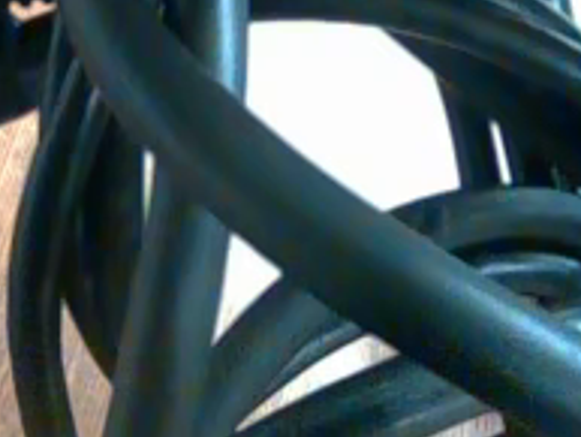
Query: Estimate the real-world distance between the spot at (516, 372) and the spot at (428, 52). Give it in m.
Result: Just about 0.06 m.
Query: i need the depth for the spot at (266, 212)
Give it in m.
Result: Approximately 0.07 m.
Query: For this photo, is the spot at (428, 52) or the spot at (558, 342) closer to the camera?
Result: Looks like the spot at (558, 342).
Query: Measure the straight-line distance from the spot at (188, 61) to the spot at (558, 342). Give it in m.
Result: Straight line: 0.03 m.
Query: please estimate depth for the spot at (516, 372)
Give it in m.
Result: Roughly 0.07 m from the viewpoint.
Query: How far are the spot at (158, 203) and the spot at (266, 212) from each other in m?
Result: Around 0.01 m.
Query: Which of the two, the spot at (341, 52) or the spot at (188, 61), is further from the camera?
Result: The more distant is the spot at (341, 52).
